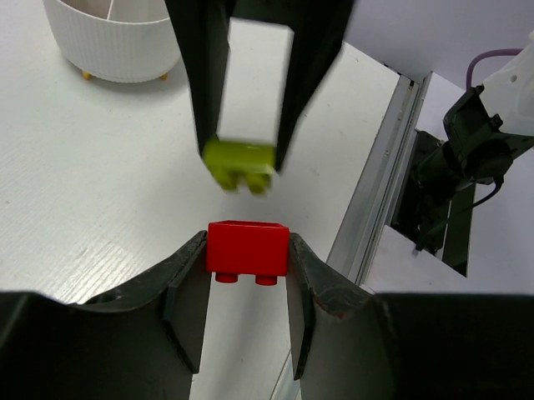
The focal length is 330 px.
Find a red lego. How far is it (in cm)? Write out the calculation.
Position in the image: (242, 246)
Opposite edges: (246, 274), (249, 221)
Apparent span = sqrt((249 - 246)^2 + (274 - 221)^2) = 53 px
True span ≈ 2.1 cm
Depth = focal length * true span / apparent span = 330 * 2.1 / 53 = 13.1 cm
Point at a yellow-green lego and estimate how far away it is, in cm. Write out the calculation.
Position in the image: (234, 162)
Opposite edges: (204, 163), (274, 170)
Apparent span = sqrt((274 - 204)^2 + (170 - 163)^2) = 70 px
True span ≈ 3.2 cm
Depth = focal length * true span / apparent span = 330 * 3.2 / 70 = 15.1 cm
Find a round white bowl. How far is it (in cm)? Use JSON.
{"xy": [119, 41], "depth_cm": 32.6}
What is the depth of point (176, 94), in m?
0.414
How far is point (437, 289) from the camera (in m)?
0.388
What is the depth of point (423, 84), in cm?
61.6
